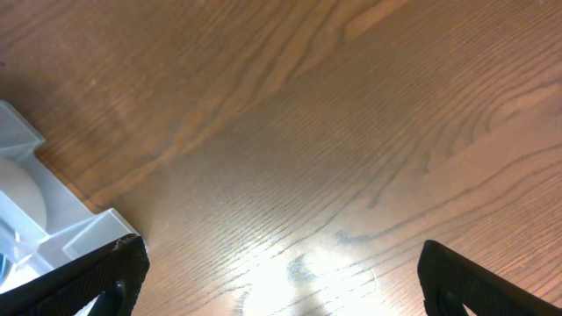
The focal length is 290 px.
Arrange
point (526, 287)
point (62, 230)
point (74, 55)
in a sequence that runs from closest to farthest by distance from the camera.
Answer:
point (74, 55) → point (62, 230) → point (526, 287)

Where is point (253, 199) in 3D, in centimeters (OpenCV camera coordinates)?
(-3.0, 5.0, 33.6)

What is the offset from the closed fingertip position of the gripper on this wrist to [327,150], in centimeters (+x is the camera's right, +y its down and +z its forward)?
(5.6, -4.2, 23.5)

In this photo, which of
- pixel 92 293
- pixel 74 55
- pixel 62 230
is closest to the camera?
pixel 92 293

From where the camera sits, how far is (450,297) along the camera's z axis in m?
0.080

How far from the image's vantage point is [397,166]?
33.6cm

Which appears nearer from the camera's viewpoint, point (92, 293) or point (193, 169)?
point (92, 293)

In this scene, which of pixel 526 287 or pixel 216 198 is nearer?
pixel 216 198

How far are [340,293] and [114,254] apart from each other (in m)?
0.342

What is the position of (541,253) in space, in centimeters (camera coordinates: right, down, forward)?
(33.9, 12.4, 36.4)

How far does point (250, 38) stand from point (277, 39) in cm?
2.8

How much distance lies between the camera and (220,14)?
0.300 meters

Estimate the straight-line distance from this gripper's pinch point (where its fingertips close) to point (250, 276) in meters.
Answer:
0.284

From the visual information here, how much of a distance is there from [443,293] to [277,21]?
0.293 metres

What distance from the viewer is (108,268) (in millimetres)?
76

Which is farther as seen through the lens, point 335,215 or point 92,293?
point 335,215

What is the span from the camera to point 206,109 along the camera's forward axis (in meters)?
0.316

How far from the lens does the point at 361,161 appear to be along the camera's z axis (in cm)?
33.4

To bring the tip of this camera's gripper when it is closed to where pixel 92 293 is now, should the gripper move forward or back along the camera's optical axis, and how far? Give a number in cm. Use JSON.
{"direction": "back", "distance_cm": 2.4}

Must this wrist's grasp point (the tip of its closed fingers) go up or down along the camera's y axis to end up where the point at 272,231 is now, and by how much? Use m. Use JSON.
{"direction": "down", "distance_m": 0.055}

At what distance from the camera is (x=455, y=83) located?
322 mm

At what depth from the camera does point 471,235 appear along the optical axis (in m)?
0.356

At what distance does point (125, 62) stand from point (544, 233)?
544 mm

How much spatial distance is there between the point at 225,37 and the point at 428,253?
287 millimetres

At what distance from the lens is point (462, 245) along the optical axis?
357 millimetres

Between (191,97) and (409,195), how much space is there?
27.9 cm

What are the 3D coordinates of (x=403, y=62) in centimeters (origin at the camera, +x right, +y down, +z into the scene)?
(14.0, -10.5, 31.6)
